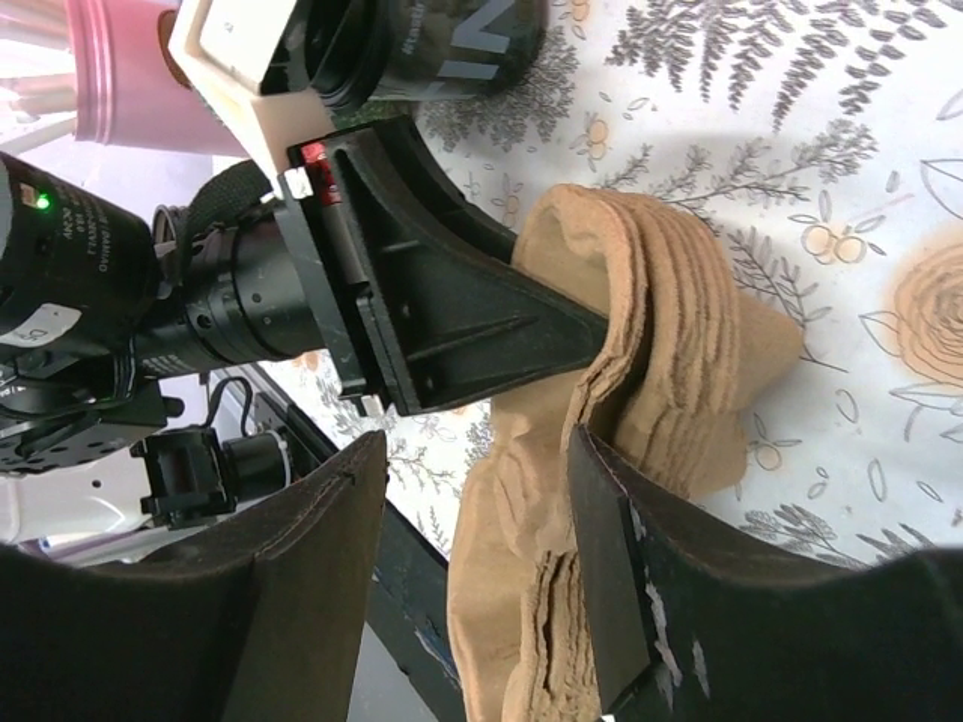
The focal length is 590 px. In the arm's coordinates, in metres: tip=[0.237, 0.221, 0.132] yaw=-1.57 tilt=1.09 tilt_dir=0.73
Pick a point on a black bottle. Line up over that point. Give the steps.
Black bottle: pixel (358, 51)
Going straight down, the gripper lands at: (729, 390)
Error right in the picture ≈ -0.104 m
Error up in the picture ≈ 0.127 m
Picture right, in the arm's axes = (cos(yaw), sin(yaw)) = (cos(-1.57), sin(-1.57)) = (0.001, -1.000)
Picture up, in the arm's axes = (-sin(yaw), cos(yaw)) = (1.000, 0.001)
Move = error right × picture right + error up × picture up = -0.104 × (0.001, -1.000) + 0.127 × (1.000, 0.001) = (0.127, 0.104) m
Target = tip + move = (0.237, 0.221) + (0.127, 0.104) = (0.364, 0.325) m
Length of the move = √(0.127² + 0.104²) = 0.164 m
Lined up already (within 0.02 m)? 0.164 ≥ 0.02, so no
